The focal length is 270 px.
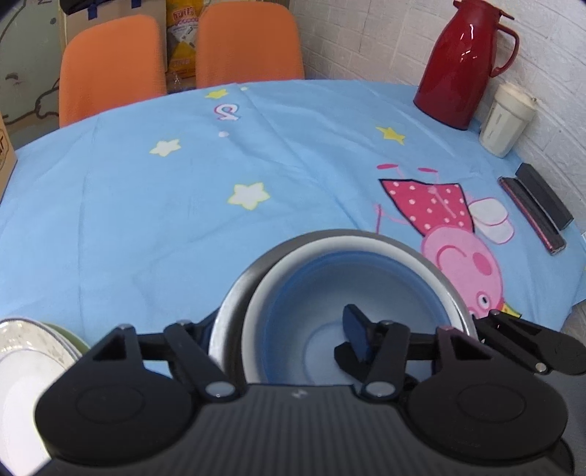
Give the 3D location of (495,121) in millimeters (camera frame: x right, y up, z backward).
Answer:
(367, 232, -384)

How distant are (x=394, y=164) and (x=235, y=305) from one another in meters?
0.277

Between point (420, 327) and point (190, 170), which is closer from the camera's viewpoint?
point (420, 327)

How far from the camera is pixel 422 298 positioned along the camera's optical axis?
0.135m

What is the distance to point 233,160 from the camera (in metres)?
0.275

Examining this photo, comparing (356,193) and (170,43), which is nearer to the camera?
(356,193)

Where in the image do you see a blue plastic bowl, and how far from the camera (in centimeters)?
(352,293), 14.8 centimeters

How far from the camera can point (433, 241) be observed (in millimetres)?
246

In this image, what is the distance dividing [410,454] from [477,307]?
21.8 cm

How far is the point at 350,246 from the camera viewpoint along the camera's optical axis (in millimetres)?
137

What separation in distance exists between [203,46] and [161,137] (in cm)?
59.4

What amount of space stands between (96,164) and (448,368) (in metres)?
0.361

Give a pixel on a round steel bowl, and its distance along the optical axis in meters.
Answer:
(234, 293), 0.115 meters

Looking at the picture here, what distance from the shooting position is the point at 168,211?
0.221 meters

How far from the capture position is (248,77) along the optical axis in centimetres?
76.5

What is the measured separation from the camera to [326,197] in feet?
0.847

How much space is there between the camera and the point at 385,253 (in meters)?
0.137

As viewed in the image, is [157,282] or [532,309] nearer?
[157,282]

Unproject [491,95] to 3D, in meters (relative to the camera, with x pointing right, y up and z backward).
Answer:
(0.413, 0.322, -0.423)

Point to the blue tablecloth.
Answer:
[147, 220]

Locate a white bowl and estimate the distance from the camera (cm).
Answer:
[264,293], 11.5 cm
